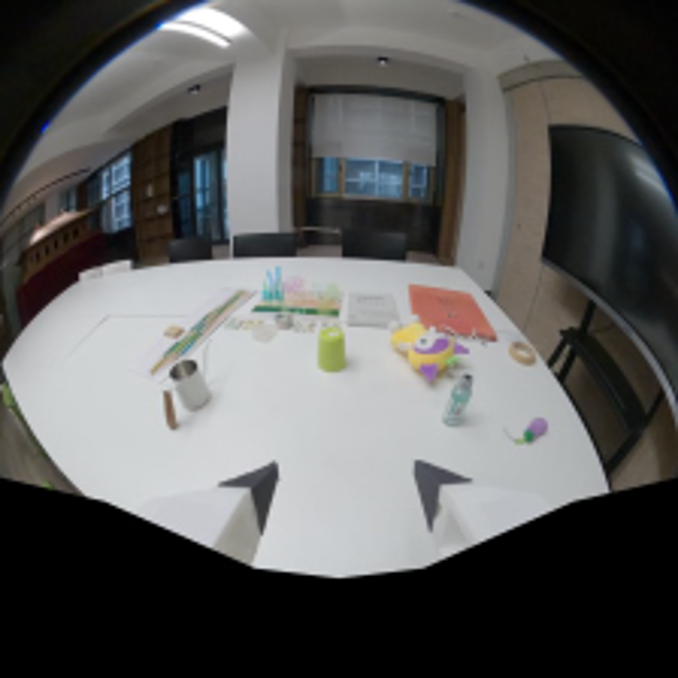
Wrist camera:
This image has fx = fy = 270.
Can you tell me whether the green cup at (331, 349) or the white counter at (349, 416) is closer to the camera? The white counter.
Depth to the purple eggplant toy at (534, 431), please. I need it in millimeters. 424 millimeters.
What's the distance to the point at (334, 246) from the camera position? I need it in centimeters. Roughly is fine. 499 centimeters.
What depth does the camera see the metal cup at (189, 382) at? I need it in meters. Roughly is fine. 0.48 meters.
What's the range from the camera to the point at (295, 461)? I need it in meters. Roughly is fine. 0.43 meters.
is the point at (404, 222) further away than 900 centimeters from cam No.
